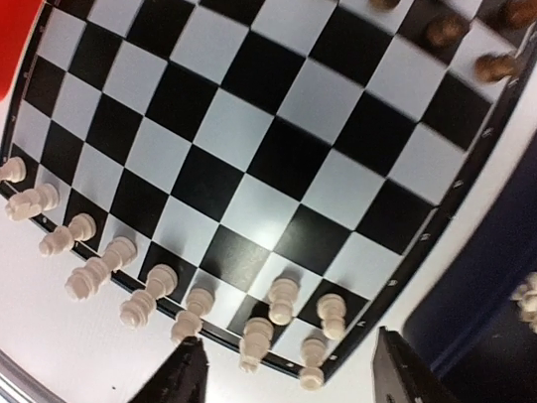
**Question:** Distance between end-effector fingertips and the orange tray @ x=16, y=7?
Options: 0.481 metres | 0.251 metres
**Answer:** 0.251 metres

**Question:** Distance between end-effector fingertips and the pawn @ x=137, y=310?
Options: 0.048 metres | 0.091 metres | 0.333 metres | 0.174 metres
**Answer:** 0.091 metres

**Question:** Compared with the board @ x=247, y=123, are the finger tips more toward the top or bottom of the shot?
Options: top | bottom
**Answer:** bottom

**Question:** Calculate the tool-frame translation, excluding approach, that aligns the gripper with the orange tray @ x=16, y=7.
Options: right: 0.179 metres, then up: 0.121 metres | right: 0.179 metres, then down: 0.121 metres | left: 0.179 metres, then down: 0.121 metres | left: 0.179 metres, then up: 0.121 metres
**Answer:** left: 0.179 metres, then up: 0.121 metres

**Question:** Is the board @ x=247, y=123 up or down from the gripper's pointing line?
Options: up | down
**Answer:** up

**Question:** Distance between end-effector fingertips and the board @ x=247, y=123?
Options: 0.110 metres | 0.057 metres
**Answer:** 0.110 metres

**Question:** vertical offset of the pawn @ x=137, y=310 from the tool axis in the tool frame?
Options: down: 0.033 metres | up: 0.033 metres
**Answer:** down: 0.033 metres

